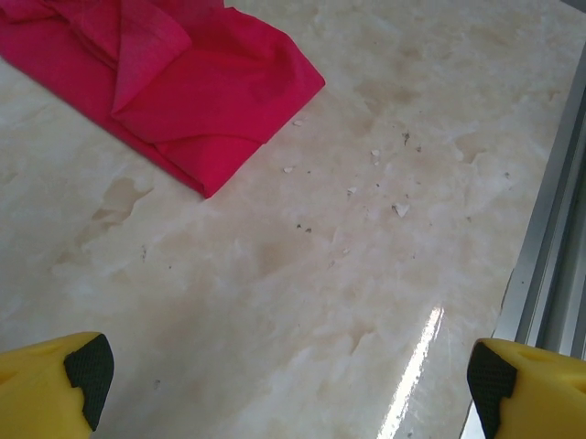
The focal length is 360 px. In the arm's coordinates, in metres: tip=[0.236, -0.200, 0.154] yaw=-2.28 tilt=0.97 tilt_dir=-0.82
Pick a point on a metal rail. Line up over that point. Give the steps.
Metal rail: pixel (549, 238)
Spot straight below the gripper: (249, 391)
Error right in the picture ≈ 0.251 m
Error up in the picture ≈ 0.124 m
Picture right, in the arm's axes = (cos(yaw), sin(yaw)) = (cos(-2.28), sin(-2.28)) = (-0.651, -0.759)
Picture up, in the arm's axes = (-sin(yaw), cos(yaw)) = (0.759, -0.651)
Move = error right · picture right + error up · picture up = 0.251 · (-0.651, -0.759) + 0.124 · (0.759, -0.651) = (-0.069, -0.271) m
New position = tip + move = (0.236, -0.200) + (-0.069, -0.271) = (0.167, -0.471) m
Distance to move = √((-0.069)² + (-0.271)²) = 0.280 m
Lined up before the move (within 0.02 m)? 0.280 ≥ 0.02, so no
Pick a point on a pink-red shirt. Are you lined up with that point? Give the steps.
Pink-red shirt: pixel (211, 101)
Spot straight below the gripper: (249, 391)
Error right in the picture ≈ -0.044 m
Error up in the picture ≈ 0.211 m
Picture right, in the arm's axes = (cos(yaw), sin(yaw)) = (cos(-2.28), sin(-2.28)) = (-0.651, -0.759)
Picture up, in the arm's axes = (-sin(yaw), cos(yaw)) = (0.759, -0.651)
Move = error right · picture right + error up · picture up = -0.044 · (-0.651, -0.759) + 0.211 · (0.759, -0.651) = (0.189, -0.104) m
New position = tip + move = (0.236, -0.200) + (0.189, -0.104) = (0.425, -0.304) m
Distance to move = √(0.189² + (-0.104)²) = 0.216 m
Lined up (within 0.02 m)? 0.216 ≥ 0.02, so no
